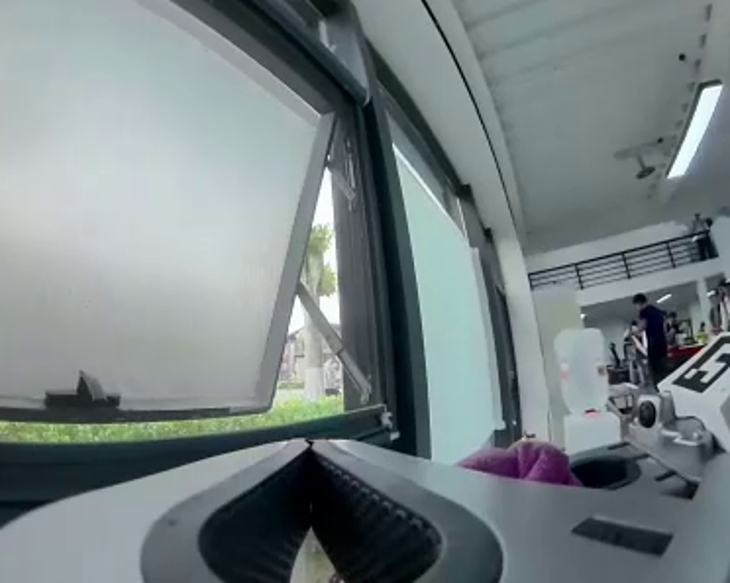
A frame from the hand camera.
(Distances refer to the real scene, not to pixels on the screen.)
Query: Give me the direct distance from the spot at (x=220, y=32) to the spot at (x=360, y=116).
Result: It comes to 36.0 centimeters.
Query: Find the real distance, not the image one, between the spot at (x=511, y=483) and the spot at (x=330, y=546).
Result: They're about 6.4 centimeters apart.
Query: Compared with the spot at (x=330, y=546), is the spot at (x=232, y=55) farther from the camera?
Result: Yes
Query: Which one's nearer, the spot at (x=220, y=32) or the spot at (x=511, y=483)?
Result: The spot at (x=511, y=483), by the look of it.
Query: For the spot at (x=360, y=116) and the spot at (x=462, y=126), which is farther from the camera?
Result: The spot at (x=462, y=126) lies farther out.
